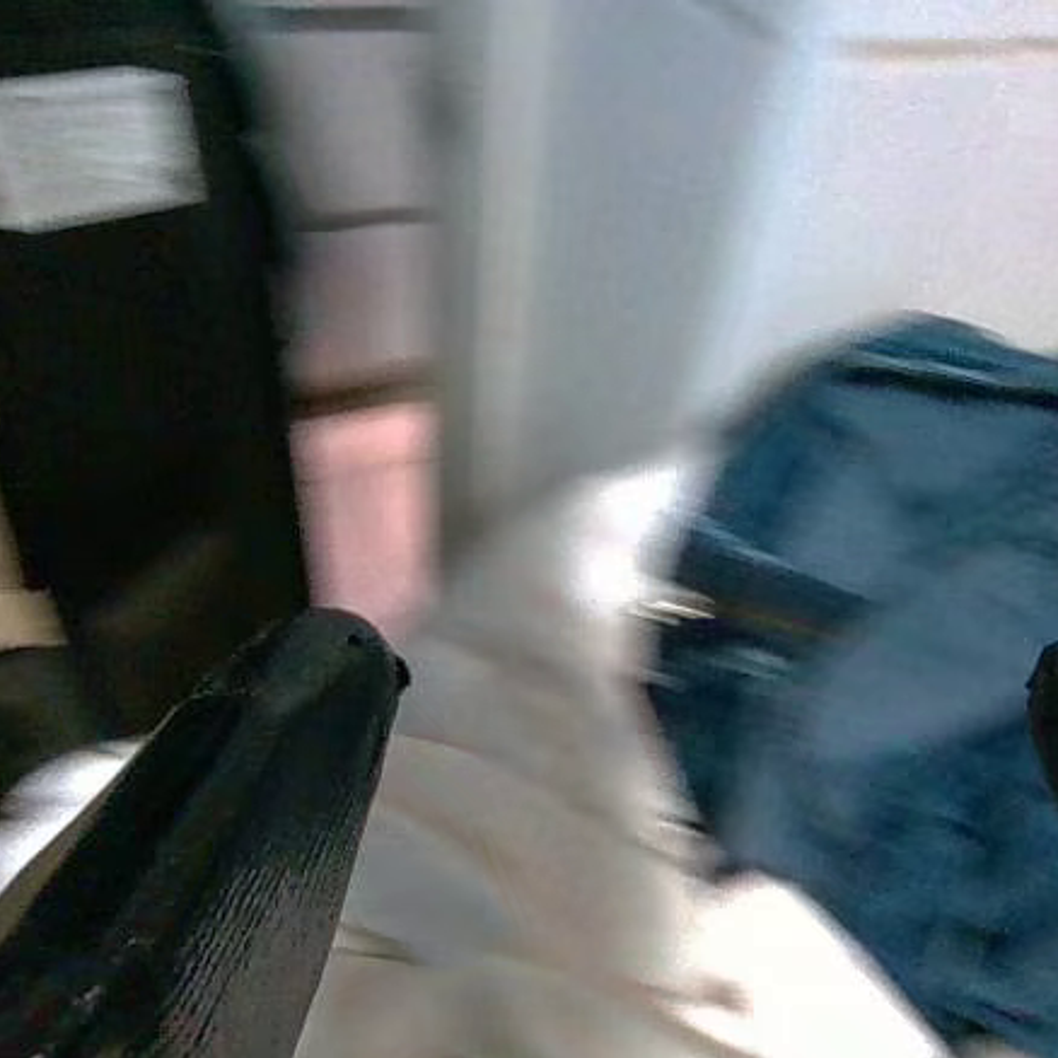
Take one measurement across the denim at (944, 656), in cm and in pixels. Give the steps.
Actual size ≈ 19.2 cm
Endpoints: (921, 1009), (966, 327)
Size in the image = √((966 - 921)² + (1009 - 327)²) = 683 px
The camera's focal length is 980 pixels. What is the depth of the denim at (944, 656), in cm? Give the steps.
Depth = focal length × actual size / size in the image = 980 × 19.2 / 683 = 27.5 cm
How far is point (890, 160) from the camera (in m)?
0.249
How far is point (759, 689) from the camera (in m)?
0.266
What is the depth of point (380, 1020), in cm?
17.1
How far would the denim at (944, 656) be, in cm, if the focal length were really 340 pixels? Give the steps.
Depth = focal length × actual size / size in the image = 340 × 19.2 / 683 = 9.6 cm
